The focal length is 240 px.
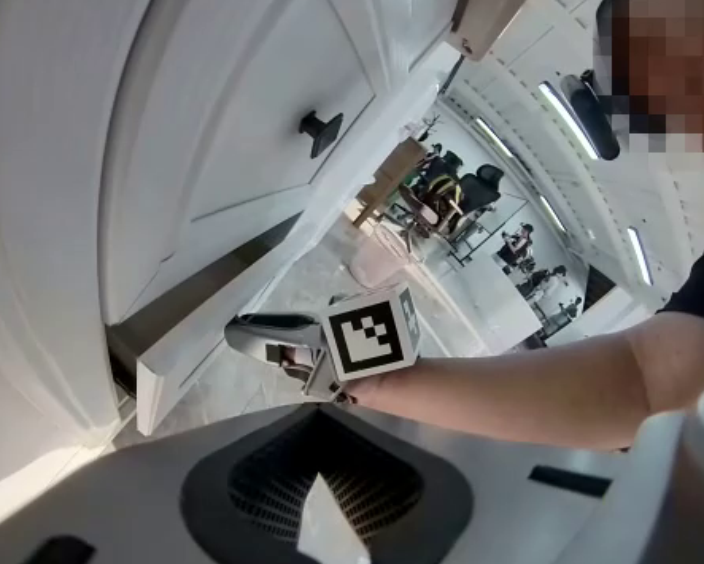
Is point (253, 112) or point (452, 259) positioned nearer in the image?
point (253, 112)

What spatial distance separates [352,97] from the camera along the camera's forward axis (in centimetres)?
18.0

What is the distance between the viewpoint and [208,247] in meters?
0.14

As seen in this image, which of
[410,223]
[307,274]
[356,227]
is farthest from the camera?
[410,223]

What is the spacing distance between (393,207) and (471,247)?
7.162ft

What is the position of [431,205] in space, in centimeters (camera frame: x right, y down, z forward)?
(70.6, -66.9, 204.8)

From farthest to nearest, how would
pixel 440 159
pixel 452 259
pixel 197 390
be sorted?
1. pixel 452 259
2. pixel 440 159
3. pixel 197 390

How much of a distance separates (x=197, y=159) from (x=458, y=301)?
299.3cm

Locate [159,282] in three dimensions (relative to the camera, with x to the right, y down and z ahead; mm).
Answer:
(-105, -1, 106)

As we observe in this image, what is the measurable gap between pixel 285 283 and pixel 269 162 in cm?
79.4

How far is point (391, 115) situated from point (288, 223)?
22.49 inches

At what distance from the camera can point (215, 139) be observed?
0.257 feet

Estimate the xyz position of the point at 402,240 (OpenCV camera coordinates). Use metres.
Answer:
(0.538, -0.434, 2.507)

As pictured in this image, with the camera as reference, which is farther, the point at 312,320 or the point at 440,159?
the point at 440,159

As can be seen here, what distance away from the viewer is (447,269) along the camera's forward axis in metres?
3.57

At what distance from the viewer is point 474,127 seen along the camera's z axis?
5.23 meters

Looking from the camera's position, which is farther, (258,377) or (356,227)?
(356,227)

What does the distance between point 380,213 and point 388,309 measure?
266.7 centimetres

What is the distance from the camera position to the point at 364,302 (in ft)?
0.63

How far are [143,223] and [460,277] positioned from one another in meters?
4.22

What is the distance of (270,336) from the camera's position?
0.742 ft

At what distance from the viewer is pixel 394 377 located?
227mm

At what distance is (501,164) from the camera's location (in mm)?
5453
